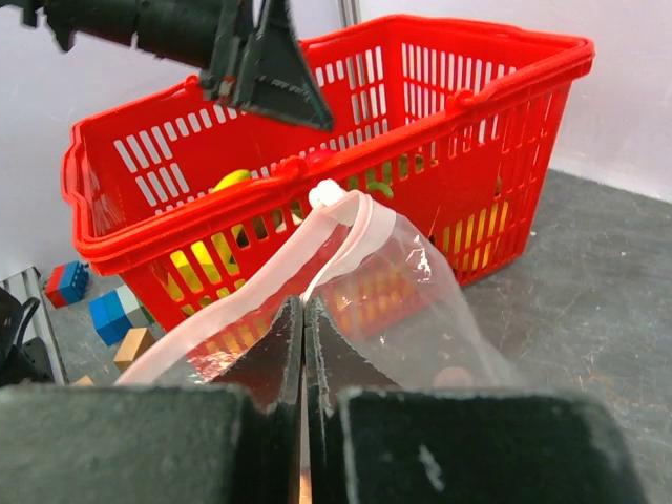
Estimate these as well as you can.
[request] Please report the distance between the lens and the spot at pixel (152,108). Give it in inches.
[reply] Looks like 20.5 in.
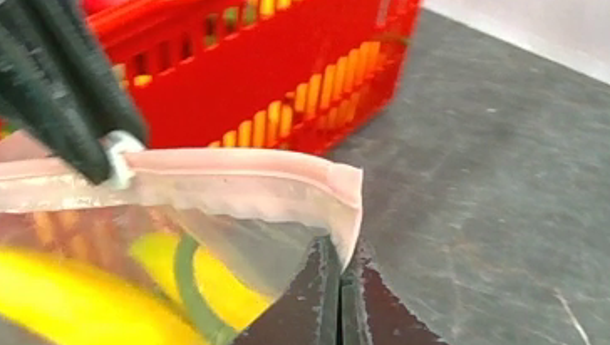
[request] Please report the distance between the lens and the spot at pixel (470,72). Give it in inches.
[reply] Looks like 29.1 in.
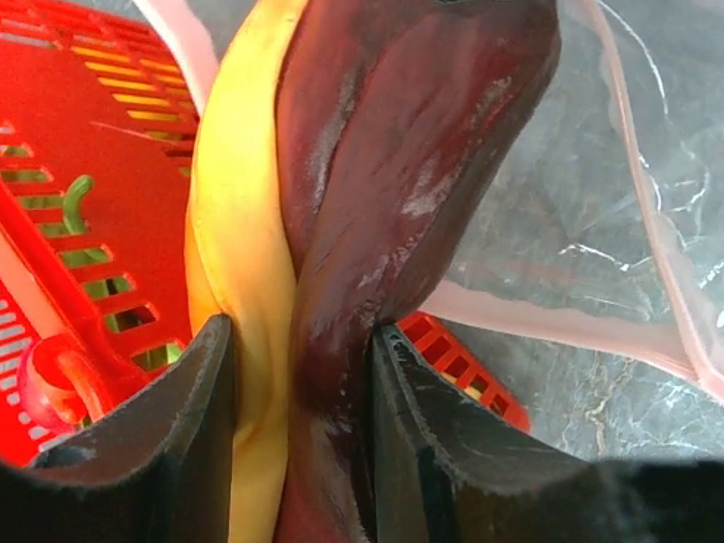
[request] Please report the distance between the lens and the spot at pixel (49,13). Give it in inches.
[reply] Looks like 14.0 in.
